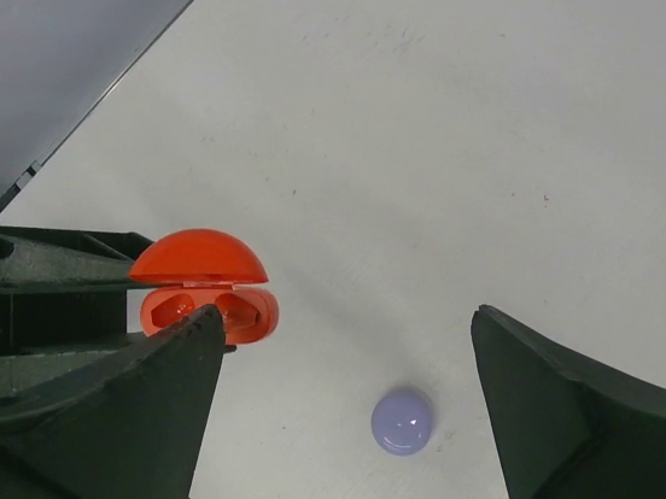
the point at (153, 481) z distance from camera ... 9.8 cm
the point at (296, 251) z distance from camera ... 45.7 cm
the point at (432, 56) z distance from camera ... 47.2 cm
